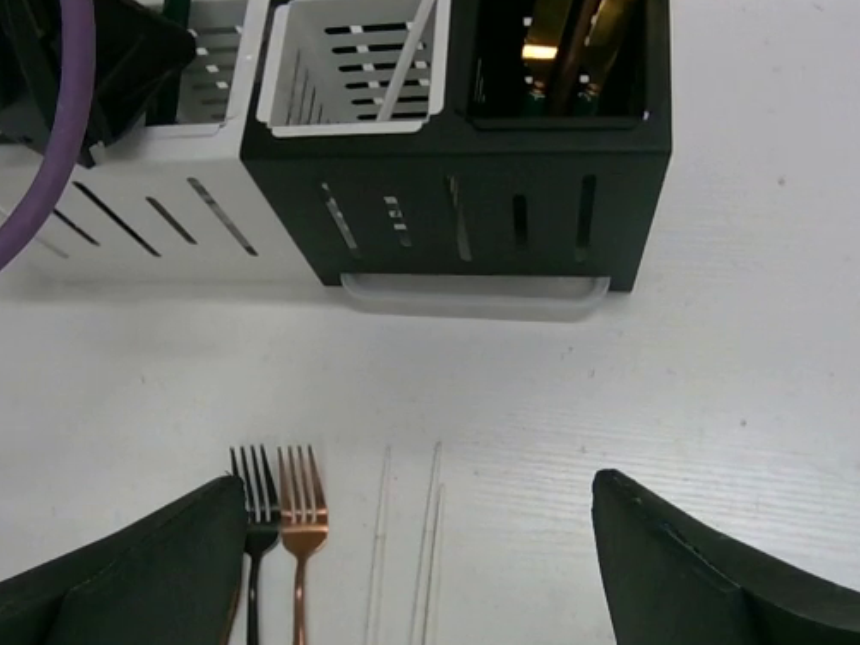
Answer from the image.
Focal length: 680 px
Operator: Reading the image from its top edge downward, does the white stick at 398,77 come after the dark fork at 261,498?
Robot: no
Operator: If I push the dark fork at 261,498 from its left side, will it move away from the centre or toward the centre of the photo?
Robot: toward the centre
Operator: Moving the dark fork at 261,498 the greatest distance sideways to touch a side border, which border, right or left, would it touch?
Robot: right
